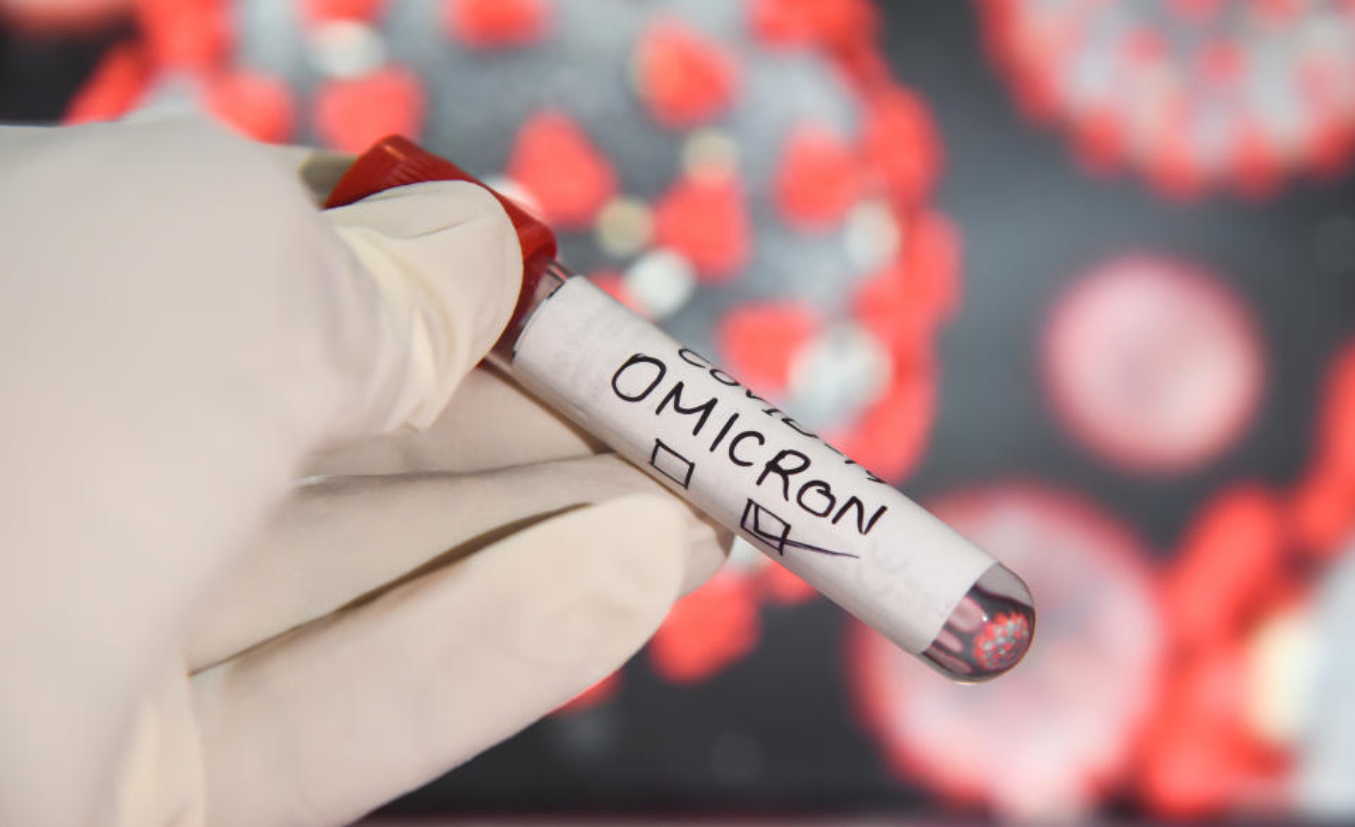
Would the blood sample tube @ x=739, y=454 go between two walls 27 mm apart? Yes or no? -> Yes
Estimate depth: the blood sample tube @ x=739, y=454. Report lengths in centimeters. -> 10.9 cm
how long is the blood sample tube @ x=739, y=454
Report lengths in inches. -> 3.5 in
